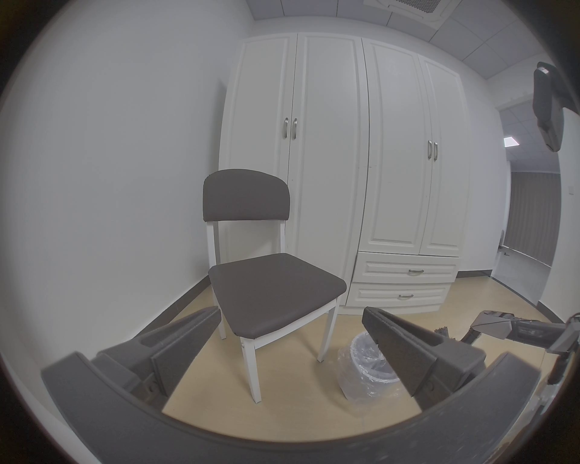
does point (153, 289) sit further than 12 inches away from the lens
1: No
2: Yes
2

whether point (252, 174) is farther from the viewer than point (383, 227)
1: No
2: Yes
1

Compared with point (204, 203), is point (259, 124) farther from the camera?
1: No
2: Yes
2

